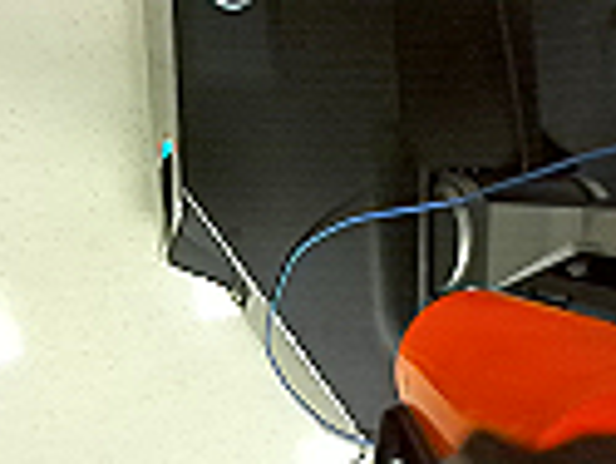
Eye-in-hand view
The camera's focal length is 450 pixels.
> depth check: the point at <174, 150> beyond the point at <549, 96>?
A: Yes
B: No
B
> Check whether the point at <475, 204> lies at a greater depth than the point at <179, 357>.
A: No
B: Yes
A
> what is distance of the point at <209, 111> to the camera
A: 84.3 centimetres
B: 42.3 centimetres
B
